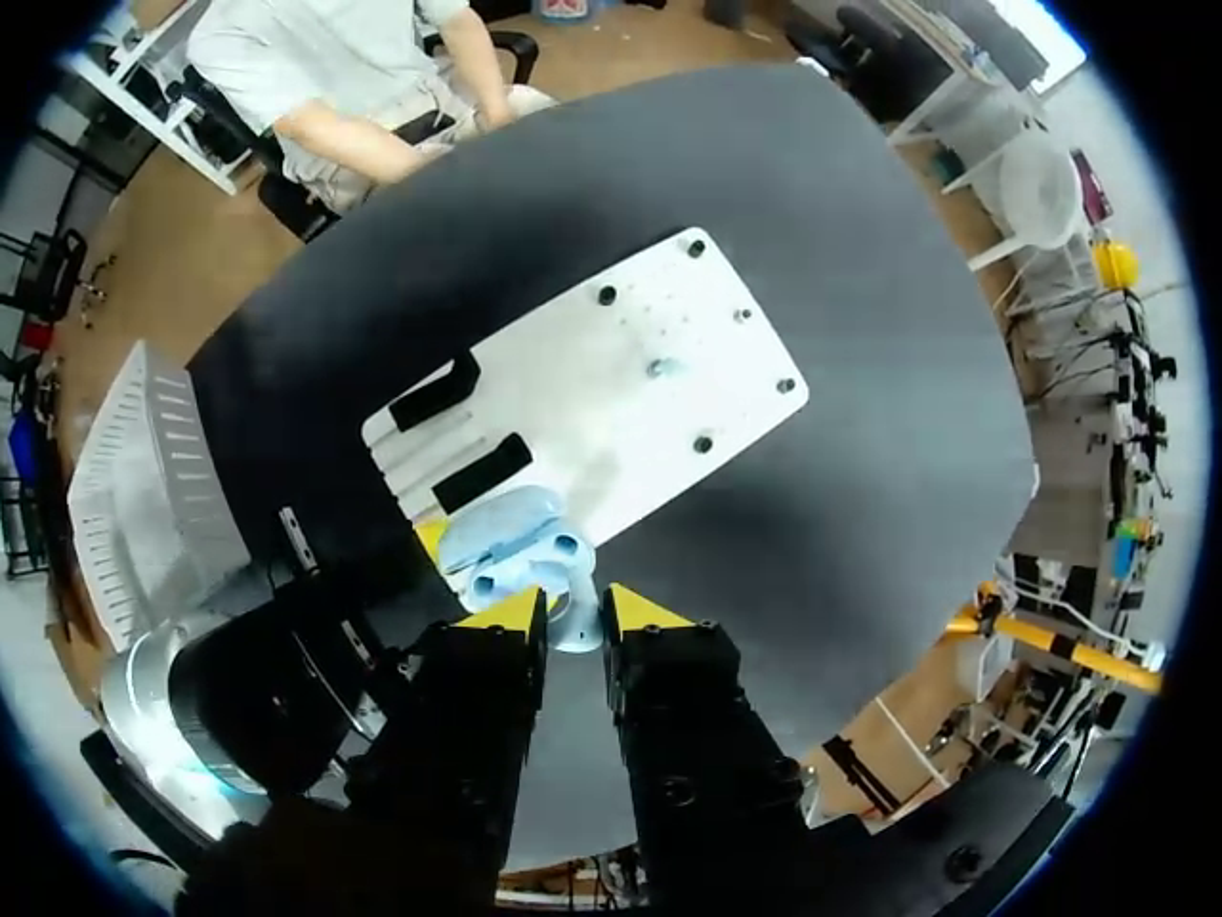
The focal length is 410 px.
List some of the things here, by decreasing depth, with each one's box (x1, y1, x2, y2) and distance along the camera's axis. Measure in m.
black office chair: [168, 31, 538, 241], 0.424 m
white plastic board: [363, 229, 808, 546], 0.268 m

